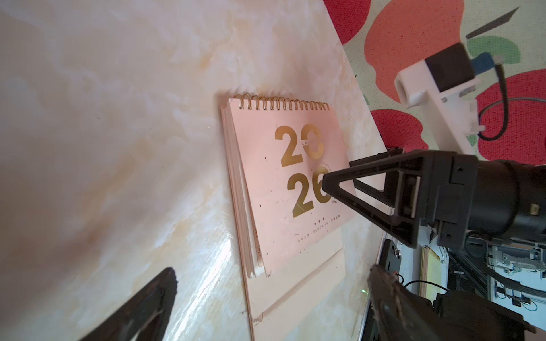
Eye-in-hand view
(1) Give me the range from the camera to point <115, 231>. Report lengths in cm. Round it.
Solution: 11 centimetres
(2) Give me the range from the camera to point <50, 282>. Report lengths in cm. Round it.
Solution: 10 centimetres
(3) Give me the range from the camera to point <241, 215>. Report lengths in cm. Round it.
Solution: 16 centimetres
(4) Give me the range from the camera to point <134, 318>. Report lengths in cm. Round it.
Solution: 7 centimetres
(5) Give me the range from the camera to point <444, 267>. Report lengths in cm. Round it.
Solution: 60 centimetres
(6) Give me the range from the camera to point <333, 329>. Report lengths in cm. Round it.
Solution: 24 centimetres
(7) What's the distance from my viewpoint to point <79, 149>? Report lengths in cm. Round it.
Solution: 10 centimetres
